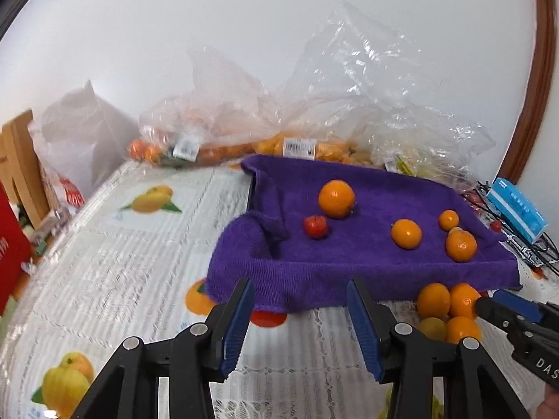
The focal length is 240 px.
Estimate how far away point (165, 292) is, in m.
0.16
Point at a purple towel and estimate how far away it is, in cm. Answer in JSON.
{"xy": [297, 273], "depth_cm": 16.2}
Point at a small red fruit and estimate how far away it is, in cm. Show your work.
Position in the image: (316, 226)
Endpoints: (313, 216), (319, 238)
Apparent size = √((319 − 313)² + (238 − 216)²) = 23 px
Physical size ≈ 2.3 cm
Distance from the camera = focal length × physical size / apparent size = 240 × 2.3 / 23 = 24.0 cm
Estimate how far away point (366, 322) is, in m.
0.08
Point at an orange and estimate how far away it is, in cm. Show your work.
Position in the image: (335, 200)
Endpoints: (323, 186), (349, 211)
Apparent size = √((349 − 323)² + (211 − 186)²) = 36 px
Physical size ≈ 4.1 cm
Distance from the camera = focal length × physical size / apparent size = 240 × 4.1 / 36 = 27.3 cm
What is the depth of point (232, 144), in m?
0.29
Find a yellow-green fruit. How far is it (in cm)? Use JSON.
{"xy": [146, 203], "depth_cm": 24.7}
